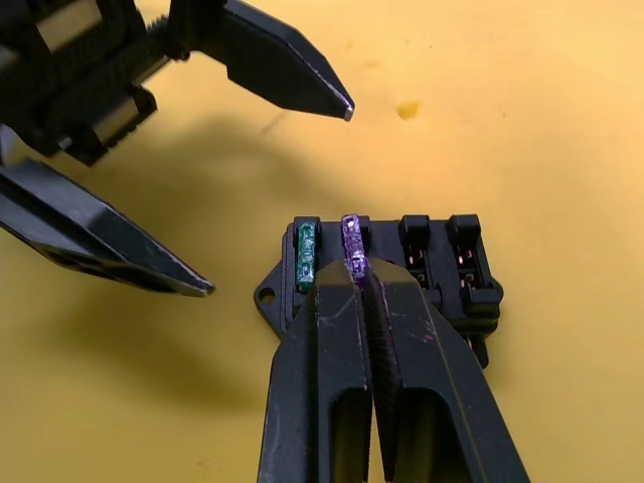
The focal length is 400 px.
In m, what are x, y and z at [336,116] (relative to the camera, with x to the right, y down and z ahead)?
(0.005, -0.043, 0.142)

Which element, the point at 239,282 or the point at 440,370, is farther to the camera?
the point at 239,282

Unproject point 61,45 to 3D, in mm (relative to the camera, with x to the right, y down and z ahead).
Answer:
(-74, -54, 110)

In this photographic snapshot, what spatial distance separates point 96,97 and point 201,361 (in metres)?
0.091

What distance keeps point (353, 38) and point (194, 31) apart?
93 millimetres

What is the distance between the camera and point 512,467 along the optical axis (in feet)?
0.171

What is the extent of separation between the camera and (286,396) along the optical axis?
60 mm

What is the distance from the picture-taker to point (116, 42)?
12.6 centimetres

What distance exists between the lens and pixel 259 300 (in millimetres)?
128

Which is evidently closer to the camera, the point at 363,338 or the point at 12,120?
the point at 363,338

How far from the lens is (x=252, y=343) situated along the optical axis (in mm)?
126

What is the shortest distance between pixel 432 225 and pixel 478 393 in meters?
0.077

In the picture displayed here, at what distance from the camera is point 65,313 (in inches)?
5.03

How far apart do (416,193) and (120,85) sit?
11.3cm

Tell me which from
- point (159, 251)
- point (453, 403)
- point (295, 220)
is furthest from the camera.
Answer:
point (295, 220)

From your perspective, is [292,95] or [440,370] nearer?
[440,370]

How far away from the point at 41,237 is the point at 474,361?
10.2cm

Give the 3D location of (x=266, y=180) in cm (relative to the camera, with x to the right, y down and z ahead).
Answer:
(-2.3, -2.3, 15.8)

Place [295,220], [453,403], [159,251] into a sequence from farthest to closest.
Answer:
1. [295,220]
2. [159,251]
3. [453,403]

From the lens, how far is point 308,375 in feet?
0.206

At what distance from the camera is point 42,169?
10.0 centimetres

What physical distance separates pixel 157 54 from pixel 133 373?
11.0 centimetres

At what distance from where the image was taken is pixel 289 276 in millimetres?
124
